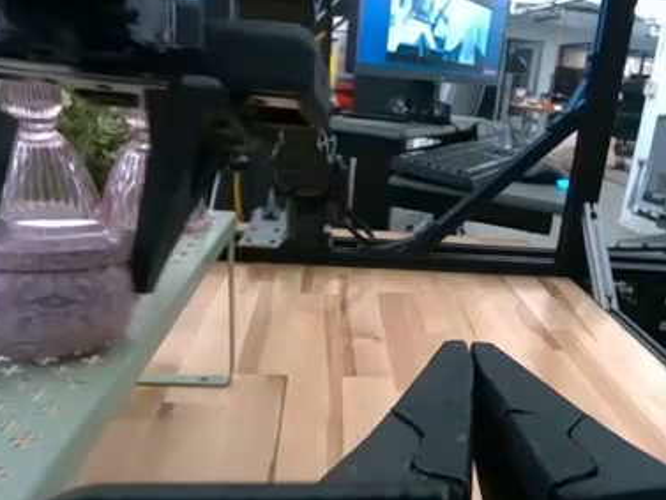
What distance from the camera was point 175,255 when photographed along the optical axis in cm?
33.5

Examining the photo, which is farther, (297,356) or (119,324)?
(297,356)

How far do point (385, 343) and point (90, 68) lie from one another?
378mm

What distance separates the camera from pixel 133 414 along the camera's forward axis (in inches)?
16.49

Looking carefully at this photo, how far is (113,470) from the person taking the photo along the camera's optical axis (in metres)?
0.366

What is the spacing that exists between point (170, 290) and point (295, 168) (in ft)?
1.500

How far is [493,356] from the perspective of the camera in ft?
0.316

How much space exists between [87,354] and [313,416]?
0.767ft

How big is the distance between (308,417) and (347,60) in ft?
2.504

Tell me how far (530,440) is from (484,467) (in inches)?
0.93

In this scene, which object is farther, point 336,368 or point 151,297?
point 336,368

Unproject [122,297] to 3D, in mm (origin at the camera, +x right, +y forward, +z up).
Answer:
(-73, 216, -17)

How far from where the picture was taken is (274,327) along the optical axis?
553mm

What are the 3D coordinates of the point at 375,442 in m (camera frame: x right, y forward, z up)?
(0.005, 0.067, -0.023)

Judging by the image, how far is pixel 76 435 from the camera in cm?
17.3

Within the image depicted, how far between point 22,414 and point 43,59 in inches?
4.78

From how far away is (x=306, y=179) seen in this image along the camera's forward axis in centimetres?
73.7

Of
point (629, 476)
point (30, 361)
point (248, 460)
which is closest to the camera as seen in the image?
point (629, 476)

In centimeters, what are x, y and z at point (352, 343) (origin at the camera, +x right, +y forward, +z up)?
(2.0, 53.4, -8.7)

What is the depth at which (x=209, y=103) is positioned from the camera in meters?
0.210

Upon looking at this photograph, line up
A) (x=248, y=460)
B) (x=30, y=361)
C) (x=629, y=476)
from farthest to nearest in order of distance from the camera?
(x=248, y=460)
(x=30, y=361)
(x=629, y=476)

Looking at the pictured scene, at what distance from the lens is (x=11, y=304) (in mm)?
194

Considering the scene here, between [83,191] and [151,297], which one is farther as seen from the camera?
[83,191]
